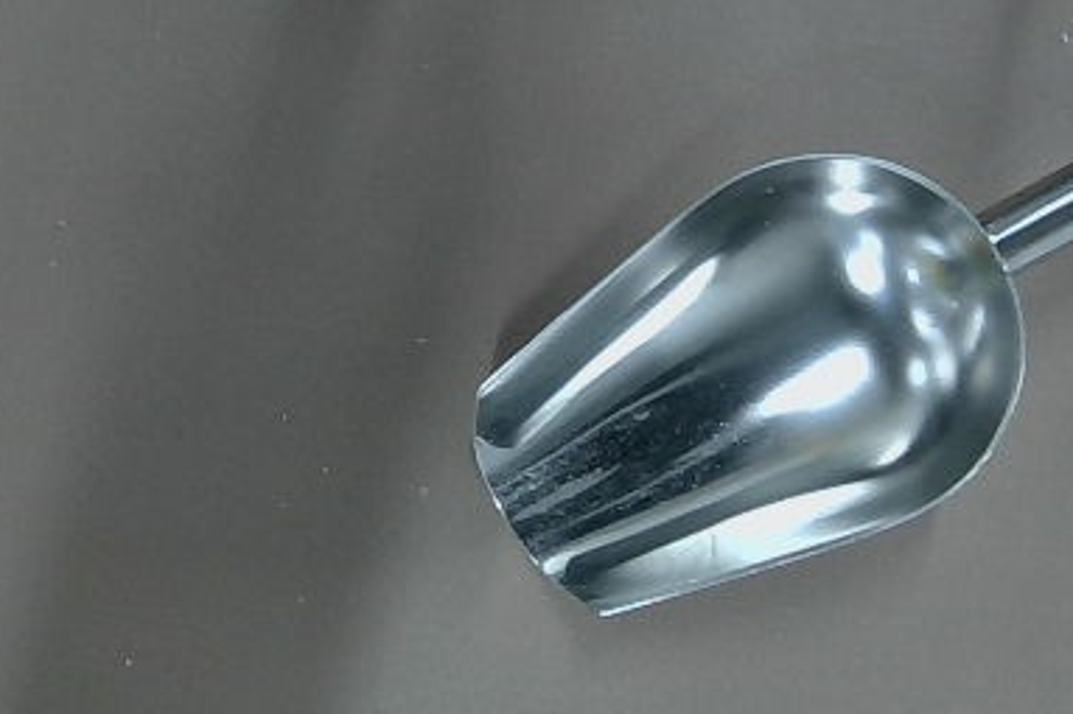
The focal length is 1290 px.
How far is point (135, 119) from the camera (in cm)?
36.5
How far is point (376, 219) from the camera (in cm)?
36.6
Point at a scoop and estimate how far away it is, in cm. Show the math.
Location: (769, 379)
Endpoints: (873, 161), (980, 465)
Size in pixels = √((980 - 873)² + (465 - 161)²) = 322 px
Real size ≈ 8.5 cm
Depth = focal length · real size / size in pixels = 1290 · 8.5 / 322 = 34.1 cm
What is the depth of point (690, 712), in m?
0.36
